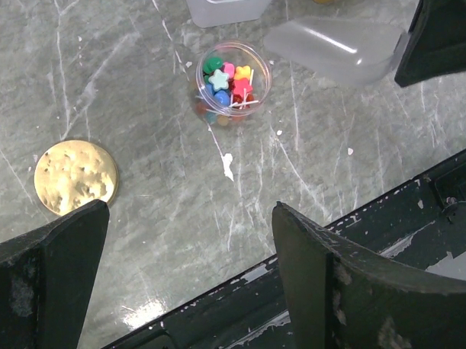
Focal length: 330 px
Q: How much do the fingers need to go left or right to get in line with the gold lid at (x=75, y=171), in centimetres?
A: 12.7 centimetres left
Q: Given the gripper's current pointing direction, how far ahead of the fingertips is the frosted plastic scoop at (x=349, y=49), in centimetres?
A: Roughly 17.2 centimetres
Q: Is the tool tip left of the frosted plastic scoop at (x=349, y=49)? (Y/N)
A: Y
Q: distance camera the gold lid at (x=75, y=171)
[centimetres]
A: Roughly 34.3 centimetres
